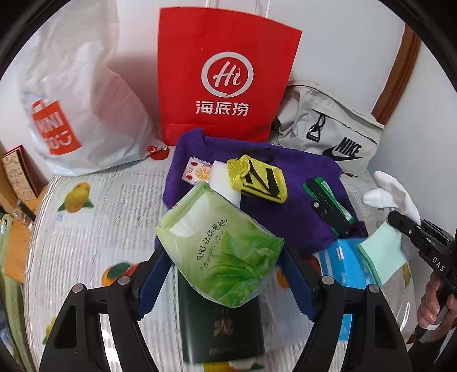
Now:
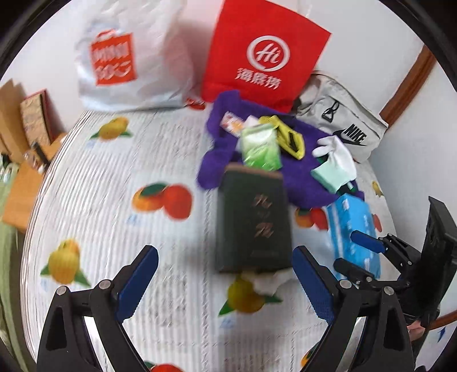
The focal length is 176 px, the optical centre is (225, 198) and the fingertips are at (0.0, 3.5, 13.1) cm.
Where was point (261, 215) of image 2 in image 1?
[220, 313]
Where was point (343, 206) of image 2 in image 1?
[337, 254]
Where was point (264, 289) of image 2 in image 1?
[239, 367]
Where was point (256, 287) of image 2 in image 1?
[230, 365]
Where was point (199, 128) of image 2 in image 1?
[161, 185]
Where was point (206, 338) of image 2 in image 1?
out of view
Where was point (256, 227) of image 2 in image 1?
[215, 325]
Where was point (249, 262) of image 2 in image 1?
[210, 358]
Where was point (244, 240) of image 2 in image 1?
[202, 339]
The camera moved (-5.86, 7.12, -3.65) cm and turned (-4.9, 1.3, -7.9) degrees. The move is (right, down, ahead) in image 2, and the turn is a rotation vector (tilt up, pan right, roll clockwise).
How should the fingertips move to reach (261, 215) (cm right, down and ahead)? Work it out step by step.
Match in image 1: (220, 313)
Lens distortion: too large to triangulate
Depth by eye: about 18.1 cm
Right of the camera = (x - centre x) * depth / focal length = (261 - 225) * 18.1 / 176 = 3.7 cm
Down from the camera = (y - centre y) * depth / focal length = (215 - 198) * 18.1 / 176 = 1.7 cm
Offset = (right, down, depth) - fingertips = (3.7, 1.7, 18.1) - (0.0, 3.5, 13.1) = (3.7, -1.8, 5.0) cm
If I closed now, would that point be between the fingertips? no
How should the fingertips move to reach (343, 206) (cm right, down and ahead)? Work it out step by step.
Match in image 1: (337, 254)
Lens distortion: too large to triangulate
Depth by eye: about 25.6 cm
Right of the camera: about 20.4 cm
Down from the camera: about 1.3 cm
Offset = (right, down, depth) - fingertips = (20.4, 1.3, 25.6) - (0.0, 3.5, 13.1) = (20.4, -2.2, 12.5) cm
If I closed now, would that point be between the fingertips? no
